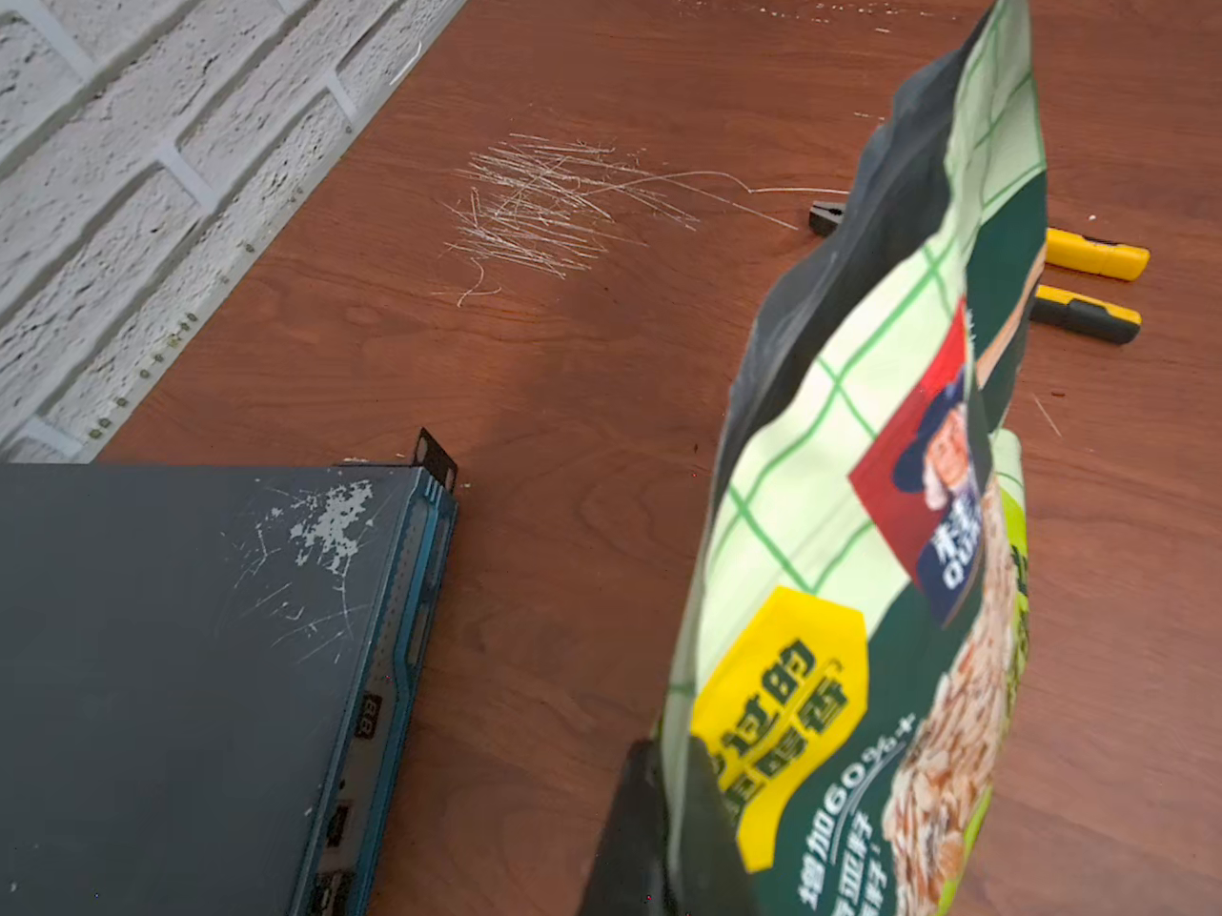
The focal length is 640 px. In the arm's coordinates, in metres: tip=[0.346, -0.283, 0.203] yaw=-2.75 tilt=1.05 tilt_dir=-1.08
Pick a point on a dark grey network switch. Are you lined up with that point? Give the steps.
Dark grey network switch: pixel (67, 678)
Spot straight below the gripper: (755, 807)
Offset right in the image ≈ -0.282 m
Offset up in the image ≈ 0.045 m
Image right, in the arm's axes = (cos(yaw), sin(yaw)) = (cos(-2.75), sin(-2.75)) = (-0.924, -0.382)
Image up, in the arm's axes = (-sin(yaw), cos(yaw)) = (0.382, -0.924)
Move = offset right · image right + offset up · image up = -0.282 · (-0.924, -0.382) + 0.045 · (0.382, -0.924) = (0.278, 0.066) m
New position = tip + move = (0.346, -0.283) + (0.278, 0.066) = (0.624, -0.217) m
Length of the move = √(0.278² + 0.066²) = 0.286 m
Lined up (within 0.02 m)? 0.286 ≥ 0.02, so no
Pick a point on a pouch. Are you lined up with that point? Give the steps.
Pouch: pixel (861, 559)
Spot straight below the gripper: (755, 807)
Offset right in the image ≈ 0.031 m
Offset up in the image ≈ 0.025 m
Image right, in the arm's axes = (cos(yaw), sin(yaw)) = (cos(-2.75), sin(-2.75)) = (-0.924, -0.382)
Image up, in the arm's axes = (-sin(yaw), cos(yaw)) = (0.382, -0.924)
Move = offset right · image right + offset up · image up = 0.031 · (-0.924, -0.382) + 0.025 · (0.382, -0.924) = (-0.019, -0.035) m
New position = tip + move = (0.346, -0.283) + (-0.019, -0.035) = (0.327, -0.318) m
Length of the move = √((-0.019)² + (-0.035)²) = 0.040 m
Lined up (within 0.02 m)? 0.040 ≥ 0.02, so no
